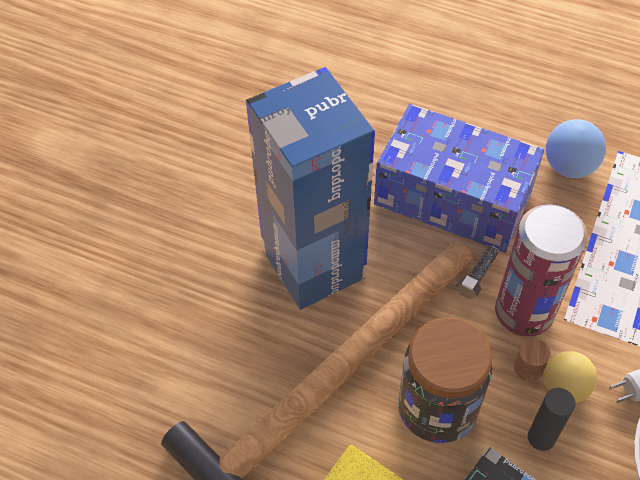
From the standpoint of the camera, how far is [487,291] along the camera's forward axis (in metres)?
0.838

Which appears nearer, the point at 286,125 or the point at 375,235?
the point at 286,125

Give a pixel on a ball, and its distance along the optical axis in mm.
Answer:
(575,148), 865 mm

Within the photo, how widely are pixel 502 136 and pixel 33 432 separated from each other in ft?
1.610

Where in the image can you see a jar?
(444, 379)

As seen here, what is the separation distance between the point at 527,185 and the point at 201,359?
1.076ft

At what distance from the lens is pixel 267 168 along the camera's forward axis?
2.356 feet

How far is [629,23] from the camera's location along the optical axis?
102.7cm

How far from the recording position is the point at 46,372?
798 mm

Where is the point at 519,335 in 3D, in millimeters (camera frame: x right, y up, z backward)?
(176, -84, -808)

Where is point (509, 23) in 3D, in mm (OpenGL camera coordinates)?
(212, 243, -1029)

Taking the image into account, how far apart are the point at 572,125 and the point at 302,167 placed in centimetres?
33.6

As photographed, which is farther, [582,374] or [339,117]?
[582,374]

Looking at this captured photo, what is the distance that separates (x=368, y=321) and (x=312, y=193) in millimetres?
157

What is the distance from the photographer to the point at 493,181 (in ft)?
2.704

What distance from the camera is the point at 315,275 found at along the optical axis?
793 mm

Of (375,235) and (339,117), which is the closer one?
(339,117)

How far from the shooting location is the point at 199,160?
0.925 m

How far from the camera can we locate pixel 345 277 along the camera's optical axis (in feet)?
2.706
